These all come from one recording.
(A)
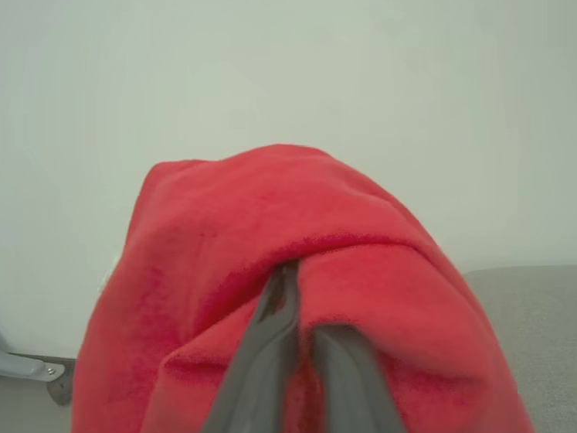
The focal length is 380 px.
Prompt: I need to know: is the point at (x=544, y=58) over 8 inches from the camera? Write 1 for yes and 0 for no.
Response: 1

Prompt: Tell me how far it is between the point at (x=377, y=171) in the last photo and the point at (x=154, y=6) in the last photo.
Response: About 13.7 inches apart.

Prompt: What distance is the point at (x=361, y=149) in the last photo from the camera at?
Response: It's 19.9 inches away.

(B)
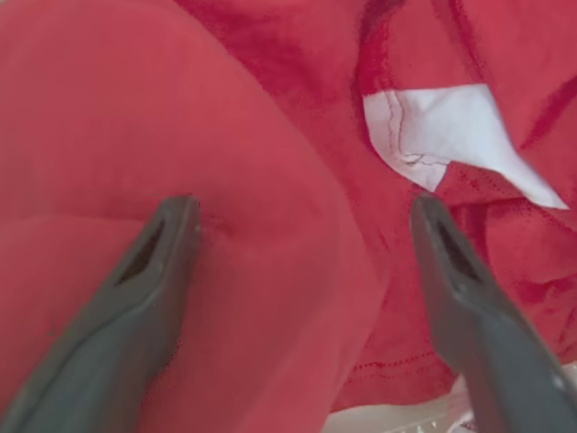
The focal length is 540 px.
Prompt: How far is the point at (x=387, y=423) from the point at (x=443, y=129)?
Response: I'd say 4.9 inches.

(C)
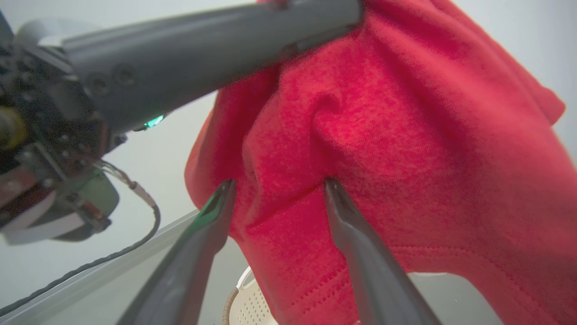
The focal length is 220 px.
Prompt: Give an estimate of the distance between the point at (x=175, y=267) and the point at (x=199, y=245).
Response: The distance is about 0.4 inches.

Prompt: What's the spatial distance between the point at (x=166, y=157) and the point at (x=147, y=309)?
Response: My estimate is 21.5 inches.

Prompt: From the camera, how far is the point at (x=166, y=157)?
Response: Close to 20.7 inches.

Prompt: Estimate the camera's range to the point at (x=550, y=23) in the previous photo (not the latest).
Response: Maybe 4.8 inches.

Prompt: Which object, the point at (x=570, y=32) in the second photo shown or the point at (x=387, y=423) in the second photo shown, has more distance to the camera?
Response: Probably the point at (x=387, y=423) in the second photo shown.

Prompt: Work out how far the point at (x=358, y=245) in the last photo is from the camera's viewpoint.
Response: Around 2.9 inches.

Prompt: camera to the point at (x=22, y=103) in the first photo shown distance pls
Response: It's about 23.6 inches away.

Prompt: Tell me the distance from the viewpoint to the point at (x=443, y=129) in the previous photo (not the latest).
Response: It's about 5.6 inches away.

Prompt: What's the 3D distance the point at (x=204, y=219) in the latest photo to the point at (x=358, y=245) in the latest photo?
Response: Straight line: 2.2 inches.

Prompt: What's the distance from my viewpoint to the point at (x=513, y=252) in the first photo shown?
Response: Close to 19.8 inches.

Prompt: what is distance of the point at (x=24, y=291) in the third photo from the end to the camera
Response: Its depth is about 30.1 inches.

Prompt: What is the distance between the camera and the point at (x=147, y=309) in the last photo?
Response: It's 2.1 inches away.

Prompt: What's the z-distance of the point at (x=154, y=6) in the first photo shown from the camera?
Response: Somewhere near 19.7 inches.

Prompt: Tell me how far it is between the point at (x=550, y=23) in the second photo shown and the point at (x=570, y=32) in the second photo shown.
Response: Estimated: 0.2 inches.

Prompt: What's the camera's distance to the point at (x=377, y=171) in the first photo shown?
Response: Maybe 20.1 inches.

